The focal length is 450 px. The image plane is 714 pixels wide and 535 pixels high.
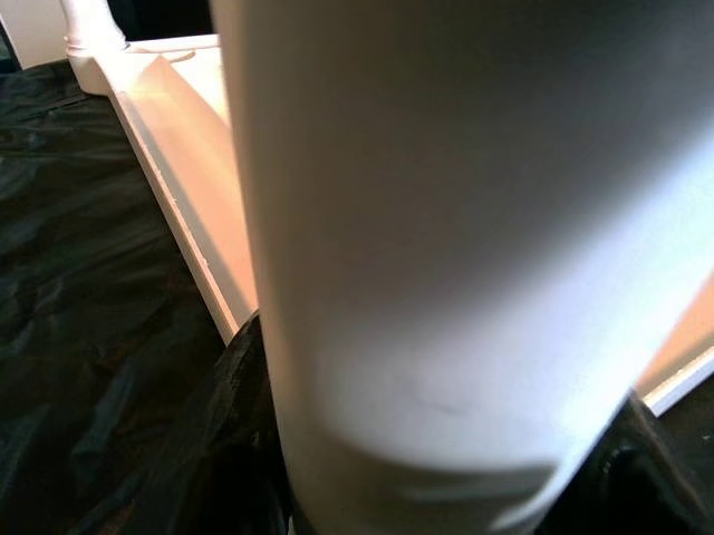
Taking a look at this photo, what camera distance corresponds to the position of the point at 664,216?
0.165ft

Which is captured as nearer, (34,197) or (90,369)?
(90,369)

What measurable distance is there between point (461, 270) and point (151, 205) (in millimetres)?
247

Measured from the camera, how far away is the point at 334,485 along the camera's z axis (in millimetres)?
60

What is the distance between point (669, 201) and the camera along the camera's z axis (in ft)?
0.162

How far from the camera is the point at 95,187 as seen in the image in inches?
10.85

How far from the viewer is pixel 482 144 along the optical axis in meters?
0.047

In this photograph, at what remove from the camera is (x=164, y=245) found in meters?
0.232

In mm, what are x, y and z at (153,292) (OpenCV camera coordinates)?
(-93, 15, 206)

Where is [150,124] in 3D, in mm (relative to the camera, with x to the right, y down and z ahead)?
(-148, -98, 325)

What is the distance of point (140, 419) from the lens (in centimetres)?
15.6

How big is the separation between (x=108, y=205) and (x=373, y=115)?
25.8 centimetres

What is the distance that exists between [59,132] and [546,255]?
1.266ft

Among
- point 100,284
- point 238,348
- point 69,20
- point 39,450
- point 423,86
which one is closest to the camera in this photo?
point 423,86

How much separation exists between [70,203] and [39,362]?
12.2 centimetres

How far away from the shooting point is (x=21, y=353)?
17.8 centimetres

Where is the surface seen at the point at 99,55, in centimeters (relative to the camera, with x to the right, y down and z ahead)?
(-21.5, -17.2, 37.9)

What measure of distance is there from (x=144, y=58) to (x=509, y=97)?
0.432 meters

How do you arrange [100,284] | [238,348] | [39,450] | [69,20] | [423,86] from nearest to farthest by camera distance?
[423,86], [238,348], [39,450], [100,284], [69,20]

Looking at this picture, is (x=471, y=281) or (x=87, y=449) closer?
(x=471, y=281)

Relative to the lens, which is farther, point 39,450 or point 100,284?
point 100,284

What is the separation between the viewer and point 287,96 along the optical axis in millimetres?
50
